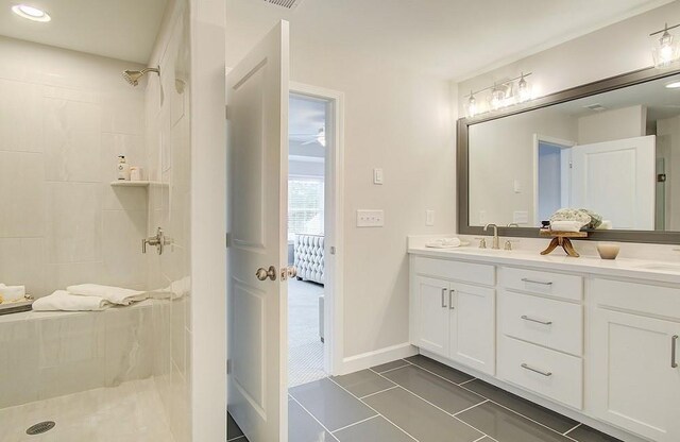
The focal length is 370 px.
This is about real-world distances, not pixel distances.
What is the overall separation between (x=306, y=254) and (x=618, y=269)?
502cm

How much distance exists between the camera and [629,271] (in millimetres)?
1730

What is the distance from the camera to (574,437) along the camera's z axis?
1859 millimetres

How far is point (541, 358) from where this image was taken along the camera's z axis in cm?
207

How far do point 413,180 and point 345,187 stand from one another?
2.21ft

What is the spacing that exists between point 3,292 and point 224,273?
1624mm

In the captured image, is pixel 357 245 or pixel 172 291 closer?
pixel 172 291

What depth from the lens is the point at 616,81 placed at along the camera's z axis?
2.26 metres

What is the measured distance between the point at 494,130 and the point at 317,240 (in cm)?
360

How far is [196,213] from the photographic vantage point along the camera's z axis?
1.42 meters

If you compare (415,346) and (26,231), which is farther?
(415,346)

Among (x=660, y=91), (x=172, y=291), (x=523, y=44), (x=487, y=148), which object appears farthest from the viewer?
(x=487, y=148)

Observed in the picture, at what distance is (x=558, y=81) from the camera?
255 centimetres

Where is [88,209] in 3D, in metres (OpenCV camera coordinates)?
(-1.72, -0.08, 2.50)

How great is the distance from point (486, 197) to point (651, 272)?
58.8 inches

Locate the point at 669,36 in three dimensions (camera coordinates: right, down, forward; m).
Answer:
(1.79, -1.00, 1.99)

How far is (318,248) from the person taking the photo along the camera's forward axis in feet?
19.7

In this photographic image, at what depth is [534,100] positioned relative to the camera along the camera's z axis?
8.87 ft

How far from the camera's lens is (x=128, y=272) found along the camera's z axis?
264 cm

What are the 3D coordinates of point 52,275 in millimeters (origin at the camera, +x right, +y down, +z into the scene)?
(-1874, 357, 2381)

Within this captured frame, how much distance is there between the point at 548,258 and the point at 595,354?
0.57 metres

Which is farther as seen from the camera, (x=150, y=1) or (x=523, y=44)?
(x=523, y=44)

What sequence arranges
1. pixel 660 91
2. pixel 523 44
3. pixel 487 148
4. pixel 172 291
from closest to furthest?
pixel 172 291, pixel 660 91, pixel 523 44, pixel 487 148
